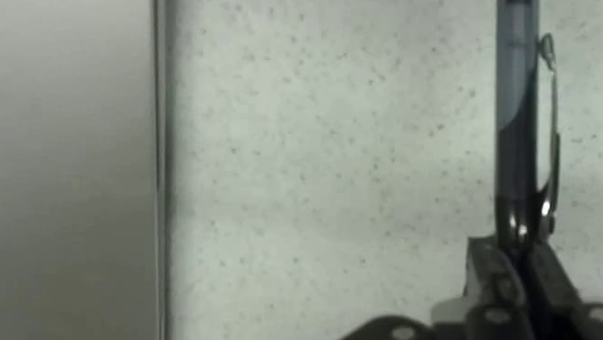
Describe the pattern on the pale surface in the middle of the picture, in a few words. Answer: scattered dark speckles
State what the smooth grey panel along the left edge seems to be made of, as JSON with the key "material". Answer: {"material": "metal"}
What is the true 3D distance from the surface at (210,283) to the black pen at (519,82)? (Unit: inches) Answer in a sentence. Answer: I'd say 7.1 inches.
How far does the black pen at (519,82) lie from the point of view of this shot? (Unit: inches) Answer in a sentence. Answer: The black pen at (519,82) sits about 6.0 inches away.
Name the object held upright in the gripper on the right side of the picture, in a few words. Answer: a dark pen
